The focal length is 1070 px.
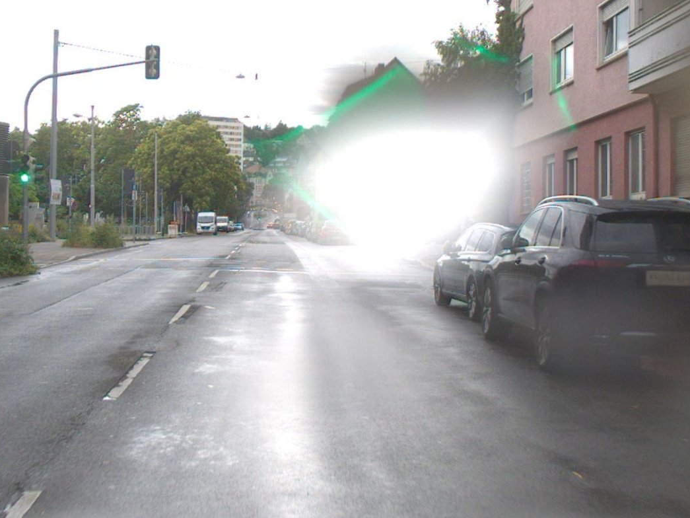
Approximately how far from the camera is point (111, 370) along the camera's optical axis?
10211 millimetres

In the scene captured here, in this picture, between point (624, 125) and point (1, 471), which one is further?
point (624, 125)

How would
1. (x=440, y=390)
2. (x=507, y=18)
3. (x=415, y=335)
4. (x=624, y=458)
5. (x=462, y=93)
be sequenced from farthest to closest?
1. (x=462, y=93)
2. (x=507, y=18)
3. (x=415, y=335)
4. (x=440, y=390)
5. (x=624, y=458)

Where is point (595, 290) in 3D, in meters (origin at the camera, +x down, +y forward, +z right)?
(0.29, 10.54, 2.44)

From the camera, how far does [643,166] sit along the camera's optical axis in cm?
2355

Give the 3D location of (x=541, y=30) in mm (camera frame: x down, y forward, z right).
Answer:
(-6349, 31167, 5736)

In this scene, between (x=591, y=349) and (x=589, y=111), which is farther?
(x=589, y=111)

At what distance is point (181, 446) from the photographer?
7.09 meters

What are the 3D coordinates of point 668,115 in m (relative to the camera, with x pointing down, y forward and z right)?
(-2.77, 21.75, 6.51)

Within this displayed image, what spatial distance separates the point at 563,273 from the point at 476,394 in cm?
206

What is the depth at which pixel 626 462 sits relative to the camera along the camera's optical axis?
6969 millimetres

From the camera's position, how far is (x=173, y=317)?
15.3m

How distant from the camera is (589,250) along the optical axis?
414 inches

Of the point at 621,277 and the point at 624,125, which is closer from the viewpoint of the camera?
the point at 621,277

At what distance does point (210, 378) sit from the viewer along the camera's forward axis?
10057mm

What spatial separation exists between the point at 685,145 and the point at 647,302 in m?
11.7

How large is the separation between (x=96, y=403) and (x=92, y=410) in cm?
42

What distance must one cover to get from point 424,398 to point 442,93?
5588 cm

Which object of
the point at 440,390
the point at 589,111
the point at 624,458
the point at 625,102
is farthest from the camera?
the point at 589,111

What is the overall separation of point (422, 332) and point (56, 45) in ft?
139

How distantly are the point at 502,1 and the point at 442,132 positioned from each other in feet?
87.0

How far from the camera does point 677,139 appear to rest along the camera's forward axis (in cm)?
2118

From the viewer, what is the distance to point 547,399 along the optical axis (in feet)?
31.0
